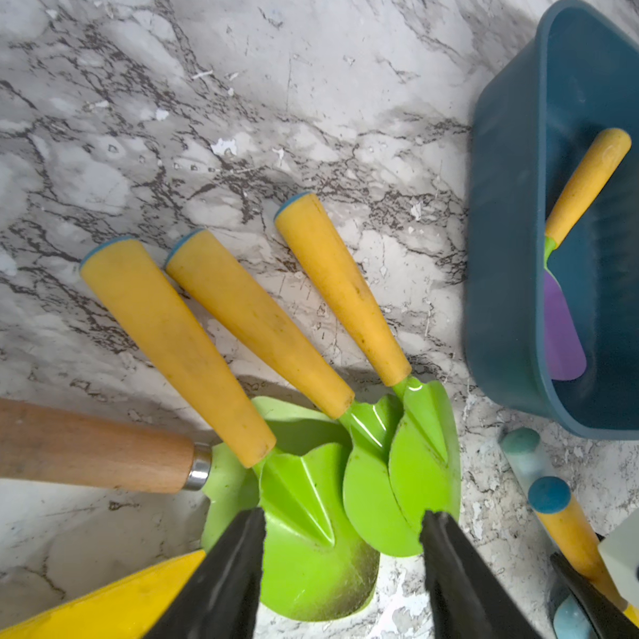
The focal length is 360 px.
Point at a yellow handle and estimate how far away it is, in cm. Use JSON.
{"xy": [303, 222], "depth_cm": 17.2}
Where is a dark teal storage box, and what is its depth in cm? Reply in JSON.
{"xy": [580, 83], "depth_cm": 26.5}
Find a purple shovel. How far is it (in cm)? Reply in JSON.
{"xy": [566, 355], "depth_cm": 26.5}
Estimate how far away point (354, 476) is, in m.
0.17
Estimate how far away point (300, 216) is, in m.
0.17
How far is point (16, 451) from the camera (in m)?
0.11
